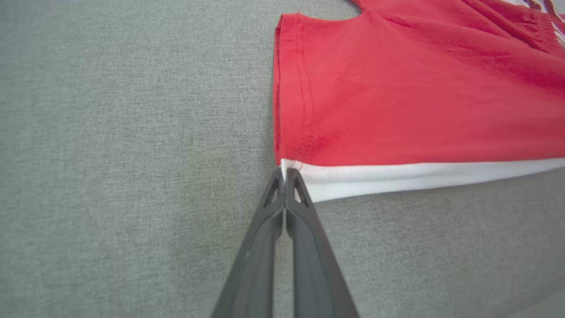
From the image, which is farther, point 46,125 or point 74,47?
point 74,47

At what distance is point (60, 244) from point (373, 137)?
17.9cm

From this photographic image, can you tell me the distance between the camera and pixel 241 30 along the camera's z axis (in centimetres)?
16.9

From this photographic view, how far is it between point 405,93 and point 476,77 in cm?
7.6

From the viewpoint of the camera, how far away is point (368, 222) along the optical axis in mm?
125

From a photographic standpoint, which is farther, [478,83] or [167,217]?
[478,83]

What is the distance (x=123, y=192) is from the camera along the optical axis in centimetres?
11.0

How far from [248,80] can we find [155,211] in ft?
0.322

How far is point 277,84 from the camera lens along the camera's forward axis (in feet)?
0.488

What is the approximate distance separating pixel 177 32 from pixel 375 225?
193 mm

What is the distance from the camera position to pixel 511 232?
14.2 centimetres

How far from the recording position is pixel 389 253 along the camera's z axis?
0.404 ft

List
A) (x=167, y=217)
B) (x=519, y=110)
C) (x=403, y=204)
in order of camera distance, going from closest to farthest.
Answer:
(x=167, y=217), (x=403, y=204), (x=519, y=110)

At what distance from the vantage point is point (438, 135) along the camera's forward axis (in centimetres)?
14.8

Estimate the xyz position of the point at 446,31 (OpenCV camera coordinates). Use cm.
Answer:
(14.7, -10.9, 18.4)

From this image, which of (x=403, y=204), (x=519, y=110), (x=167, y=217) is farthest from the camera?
(x=519, y=110)

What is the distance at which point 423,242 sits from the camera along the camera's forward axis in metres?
0.129

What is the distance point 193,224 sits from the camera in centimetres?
11.0

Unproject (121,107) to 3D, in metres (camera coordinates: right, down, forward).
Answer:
(-0.097, -0.028, 0.127)

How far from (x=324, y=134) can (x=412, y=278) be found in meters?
0.098

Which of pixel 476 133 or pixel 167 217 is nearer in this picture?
pixel 167 217

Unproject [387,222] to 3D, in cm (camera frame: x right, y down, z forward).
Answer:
(6.4, 4.2, 12.8)

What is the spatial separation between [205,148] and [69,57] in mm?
120
